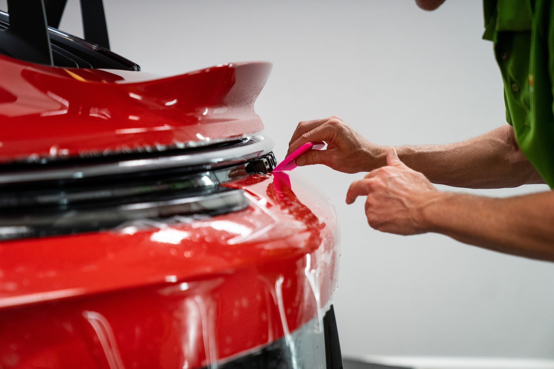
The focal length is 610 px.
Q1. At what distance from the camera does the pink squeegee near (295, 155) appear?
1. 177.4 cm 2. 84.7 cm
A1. 2

